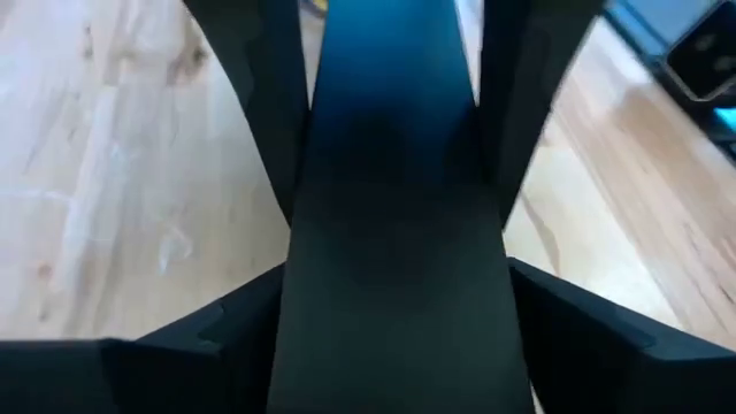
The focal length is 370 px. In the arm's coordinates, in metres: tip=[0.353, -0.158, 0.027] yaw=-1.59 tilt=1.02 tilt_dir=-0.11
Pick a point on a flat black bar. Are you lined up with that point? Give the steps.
Flat black bar: at (397, 230)
Spot straight below the gripper: (405, 275)
Offset right in the picture ≈ -0.009 m
Offset up in the picture ≈ -0.005 m, ignoring height (the point only appears above the landing spot because of the viewpoint)
Picture right, in the arm's axes = (cos(yaw), sin(yaw)) = (cos(-1.59), sin(-1.59)) = (-0.019, -1.000)
Picture up, in the arm's axes = (-sin(yaw), cos(yaw)) = (1.000, -0.019)
Move = offset right × picture right + offset up × picture up = -0.009 × (-0.019, -1.000) + (-0.005) × (1.000, -0.019) = (-0.005, 0.009) m
Goal = tip + move = (0.353, -0.158) + (-0.005, 0.009) = (0.348, -0.149) m
Distance to move = √((-0.005)² + 0.009²) = 0.010 m
Lined up (within 0.02 m)? 0.010 < 0.02, so yes
